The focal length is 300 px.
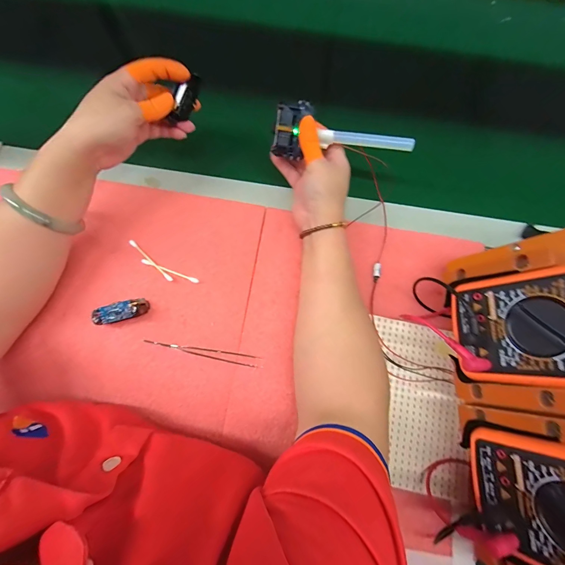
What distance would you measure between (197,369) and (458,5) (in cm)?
65.5

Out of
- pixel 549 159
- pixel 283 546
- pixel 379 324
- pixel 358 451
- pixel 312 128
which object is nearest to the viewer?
pixel 283 546

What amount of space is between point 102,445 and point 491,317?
33.0cm

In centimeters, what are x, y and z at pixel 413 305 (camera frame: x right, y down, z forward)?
(15.1, 2.6, 34.4)

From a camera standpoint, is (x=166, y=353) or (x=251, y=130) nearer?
(x=166, y=353)

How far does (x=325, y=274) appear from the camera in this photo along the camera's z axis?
300 mm

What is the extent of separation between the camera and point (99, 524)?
17.1 centimetres

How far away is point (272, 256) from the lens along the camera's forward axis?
0.355 metres

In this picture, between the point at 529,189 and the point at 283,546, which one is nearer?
the point at 283,546

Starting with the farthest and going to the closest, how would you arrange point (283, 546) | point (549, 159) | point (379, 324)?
1. point (549, 159)
2. point (379, 324)
3. point (283, 546)

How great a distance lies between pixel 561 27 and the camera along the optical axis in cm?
45.8

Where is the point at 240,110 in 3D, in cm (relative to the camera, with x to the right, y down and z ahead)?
(-6.1, -25.3, 43.8)

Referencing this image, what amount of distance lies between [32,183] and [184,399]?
25.6cm

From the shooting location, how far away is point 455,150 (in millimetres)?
455

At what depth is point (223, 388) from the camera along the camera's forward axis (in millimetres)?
325

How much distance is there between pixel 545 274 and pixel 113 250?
41.6 cm

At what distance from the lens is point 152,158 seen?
0.430 meters

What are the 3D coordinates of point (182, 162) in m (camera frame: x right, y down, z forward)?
(-0.151, -0.181, 0.449)

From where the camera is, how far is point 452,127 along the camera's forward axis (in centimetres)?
45.0

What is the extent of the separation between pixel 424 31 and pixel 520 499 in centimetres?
60.7

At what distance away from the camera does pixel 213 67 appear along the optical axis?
0.427 m

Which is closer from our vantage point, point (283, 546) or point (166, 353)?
point (283, 546)

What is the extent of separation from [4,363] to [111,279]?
14.3cm
